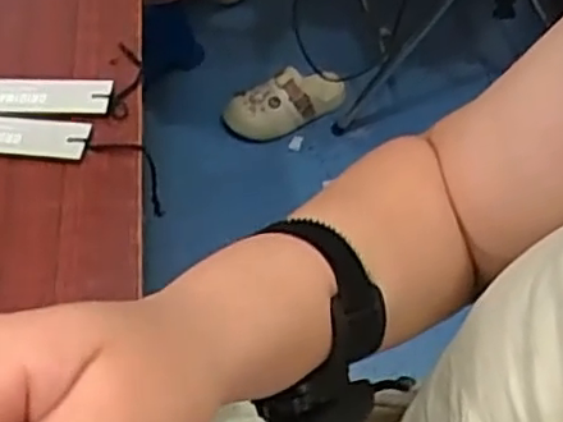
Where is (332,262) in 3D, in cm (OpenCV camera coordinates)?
(2.1, 2.2, 33.7)

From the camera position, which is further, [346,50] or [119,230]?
[346,50]

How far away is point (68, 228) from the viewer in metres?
0.515

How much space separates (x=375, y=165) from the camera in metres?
0.413

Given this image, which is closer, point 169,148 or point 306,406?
point 306,406

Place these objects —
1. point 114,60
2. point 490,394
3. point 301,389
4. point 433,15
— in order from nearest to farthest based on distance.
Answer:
point 490,394 < point 301,389 < point 114,60 < point 433,15

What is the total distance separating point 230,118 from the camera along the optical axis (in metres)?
1.523

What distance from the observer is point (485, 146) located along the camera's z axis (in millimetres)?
383

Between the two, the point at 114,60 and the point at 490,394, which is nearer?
the point at 490,394

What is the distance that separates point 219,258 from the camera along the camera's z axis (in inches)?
12.66

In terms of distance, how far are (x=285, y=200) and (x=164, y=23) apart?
1.560 feet

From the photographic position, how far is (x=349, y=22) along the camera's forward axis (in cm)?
162.5

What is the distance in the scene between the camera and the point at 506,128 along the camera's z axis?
0.375 m

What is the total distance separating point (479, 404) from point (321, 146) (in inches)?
49.22

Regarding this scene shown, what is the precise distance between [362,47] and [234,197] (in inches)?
18.18

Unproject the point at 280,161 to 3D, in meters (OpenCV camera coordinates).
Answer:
(-0.001, -0.093, 1.513)

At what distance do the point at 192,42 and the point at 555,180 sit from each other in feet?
4.522

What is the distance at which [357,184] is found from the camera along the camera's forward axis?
1.303 feet

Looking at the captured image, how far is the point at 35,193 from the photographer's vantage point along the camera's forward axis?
1.755 feet

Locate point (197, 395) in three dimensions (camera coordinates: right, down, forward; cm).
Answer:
(-2.5, 5.6, 24.6)

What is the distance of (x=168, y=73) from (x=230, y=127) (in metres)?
0.193

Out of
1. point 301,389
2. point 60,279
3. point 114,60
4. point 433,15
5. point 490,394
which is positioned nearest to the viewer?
point 490,394

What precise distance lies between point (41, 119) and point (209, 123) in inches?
40.11
